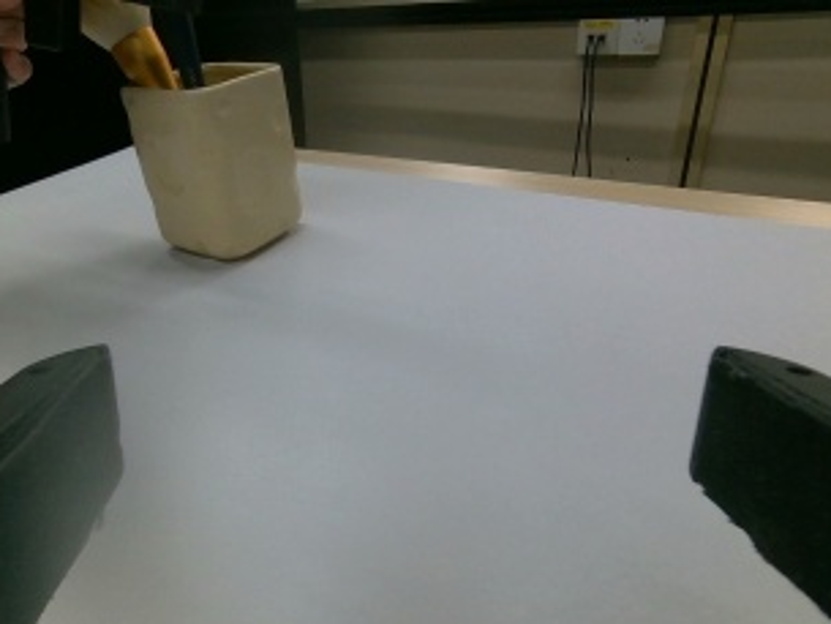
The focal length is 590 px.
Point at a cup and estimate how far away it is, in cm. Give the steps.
Pixel: (213, 153)
Edge pixels: (203, 89), (244, 253)
Size in the image = √((244 − 203)² + (253 − 89)²) = 169 px
Real size ≈ 10.1 cm
Distance = focal length × real size / size in the image = 590 × 10.1 / 169 = 35.3 cm
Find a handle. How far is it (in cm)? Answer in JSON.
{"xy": [145, 55], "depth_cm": 34.9}
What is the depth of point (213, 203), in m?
0.360
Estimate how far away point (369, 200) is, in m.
0.454
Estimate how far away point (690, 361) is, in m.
0.252
